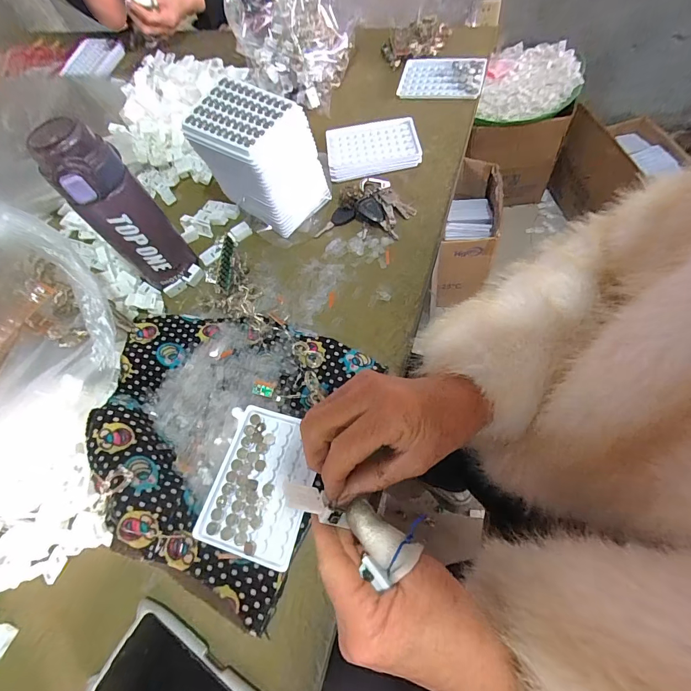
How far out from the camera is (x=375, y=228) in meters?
0.493

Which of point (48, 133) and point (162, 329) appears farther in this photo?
point (162, 329)

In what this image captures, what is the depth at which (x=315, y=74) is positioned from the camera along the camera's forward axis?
623 mm

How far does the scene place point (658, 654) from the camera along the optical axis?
0.147 meters

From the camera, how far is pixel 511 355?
0.265 meters

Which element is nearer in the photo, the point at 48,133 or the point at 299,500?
the point at 299,500

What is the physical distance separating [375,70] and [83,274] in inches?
22.82

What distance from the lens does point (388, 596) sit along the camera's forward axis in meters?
0.212

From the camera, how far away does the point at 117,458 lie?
1.181 feet

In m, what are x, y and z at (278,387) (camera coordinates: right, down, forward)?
(-0.073, 0.046, 0.413)

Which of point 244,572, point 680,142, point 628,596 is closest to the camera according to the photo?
point 628,596

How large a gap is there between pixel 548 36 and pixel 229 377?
164.8cm

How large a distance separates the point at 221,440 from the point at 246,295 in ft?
0.580

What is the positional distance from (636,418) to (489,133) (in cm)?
109.8

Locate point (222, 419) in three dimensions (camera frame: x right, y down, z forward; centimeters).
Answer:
(-13.0, 7.8, 39.9)

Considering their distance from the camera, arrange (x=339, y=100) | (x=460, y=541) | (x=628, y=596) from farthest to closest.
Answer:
(x=460, y=541) → (x=339, y=100) → (x=628, y=596)

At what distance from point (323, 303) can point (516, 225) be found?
3.569 feet

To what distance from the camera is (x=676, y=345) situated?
7.02 inches

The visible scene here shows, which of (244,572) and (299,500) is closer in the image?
(299,500)

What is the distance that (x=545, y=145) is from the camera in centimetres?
112.0

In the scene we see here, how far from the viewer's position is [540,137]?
1.095 metres

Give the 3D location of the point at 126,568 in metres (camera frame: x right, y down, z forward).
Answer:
(-0.209, 0.214, 0.362)

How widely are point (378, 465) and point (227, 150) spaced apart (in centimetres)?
38.4
